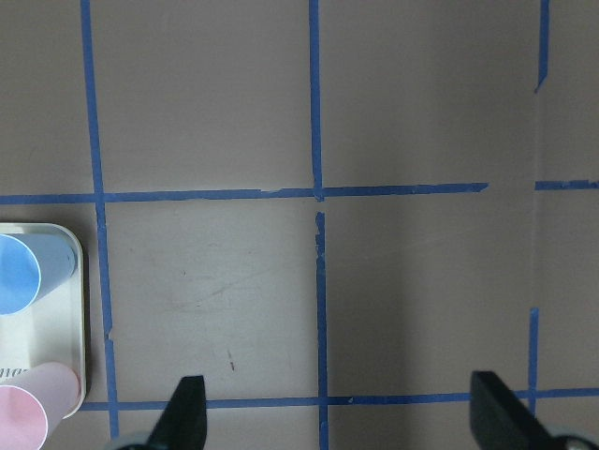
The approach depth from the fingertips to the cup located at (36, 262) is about 23.6 centimetres.
